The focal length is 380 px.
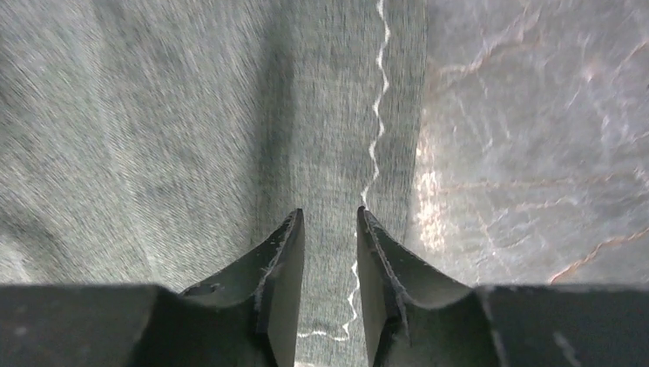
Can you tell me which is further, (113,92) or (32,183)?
(32,183)

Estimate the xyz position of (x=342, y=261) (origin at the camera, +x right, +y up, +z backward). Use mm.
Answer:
(10, -42, -203)

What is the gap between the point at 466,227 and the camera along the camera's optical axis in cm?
18.8

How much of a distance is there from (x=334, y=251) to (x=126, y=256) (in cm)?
12.1

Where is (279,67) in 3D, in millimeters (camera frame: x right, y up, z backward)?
(-21, 55, -178)

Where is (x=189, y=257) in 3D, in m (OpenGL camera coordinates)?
(-0.076, -0.042, -0.215)

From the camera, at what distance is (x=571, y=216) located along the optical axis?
17.9 centimetres

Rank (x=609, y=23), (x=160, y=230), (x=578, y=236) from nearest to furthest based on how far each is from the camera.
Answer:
(x=609, y=23) → (x=578, y=236) → (x=160, y=230)

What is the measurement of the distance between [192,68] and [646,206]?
0.23 m

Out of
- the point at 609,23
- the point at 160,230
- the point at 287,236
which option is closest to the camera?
the point at 287,236

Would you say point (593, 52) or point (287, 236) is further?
point (593, 52)

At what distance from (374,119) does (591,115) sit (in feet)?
0.32

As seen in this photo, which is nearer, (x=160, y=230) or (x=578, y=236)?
(x=578, y=236)

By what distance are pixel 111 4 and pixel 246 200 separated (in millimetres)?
115

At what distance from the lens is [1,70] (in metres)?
0.20

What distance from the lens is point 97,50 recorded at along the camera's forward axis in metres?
0.19

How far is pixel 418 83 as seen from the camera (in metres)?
0.17

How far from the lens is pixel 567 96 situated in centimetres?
16.4

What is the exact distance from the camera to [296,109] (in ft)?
0.60

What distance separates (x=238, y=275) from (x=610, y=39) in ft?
0.58

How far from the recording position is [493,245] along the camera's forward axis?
0.620ft

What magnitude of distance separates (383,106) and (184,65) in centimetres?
9.9

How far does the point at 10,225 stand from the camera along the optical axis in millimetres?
225
